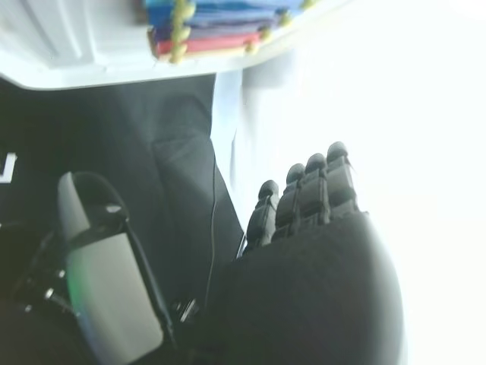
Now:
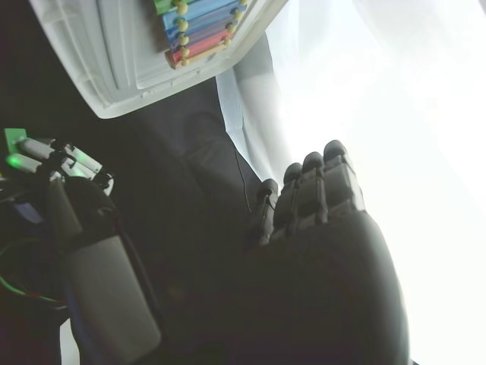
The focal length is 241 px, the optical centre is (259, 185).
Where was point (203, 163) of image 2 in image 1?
[173, 157]
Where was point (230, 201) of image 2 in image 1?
[192, 209]
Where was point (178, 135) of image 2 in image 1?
[153, 116]
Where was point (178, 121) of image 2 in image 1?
[159, 100]
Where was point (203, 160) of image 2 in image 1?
[174, 154]
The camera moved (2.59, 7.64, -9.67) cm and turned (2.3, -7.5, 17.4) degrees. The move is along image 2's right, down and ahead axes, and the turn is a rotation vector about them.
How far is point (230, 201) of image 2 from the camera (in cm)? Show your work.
In image 1: (192, 209)
Lens distortion: small
With the camera's turn undone = (192, 209) rotated by (-2.3, 7.5, -17.4) degrees = (236, 232)
Disparity in y = 232 - 201 = 31 px
Pixels from centre = 232 - 185 = 47 px
Depth = (focal length * move down - pixels from centre * move ahead) / disparity = (241 * 7.64 - 47 * (-9.67)) / 31 = (1841.24 - (-454.49)) / 31 = 2295.73 / 31 = 74.1 cm
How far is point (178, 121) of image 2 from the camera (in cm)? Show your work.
In image 1: (159, 100)
Lens distortion: small
With the camera's turn undone = (159, 100) rotated by (-2.3, 7.5, -17.4) degrees = (177, 141)
Disparity in y = 141 - 121 = 20 px
Pixels from centre = 141 - 185 = -44 px
Depth = (focal length * move down - pixels from centre * move ahead) / disparity = (241 * 7.64 - (-44) * (-9.67)) / 20 = (1841.24 - 425.48) / 20 = 1415.76 / 20 = 70.8 cm
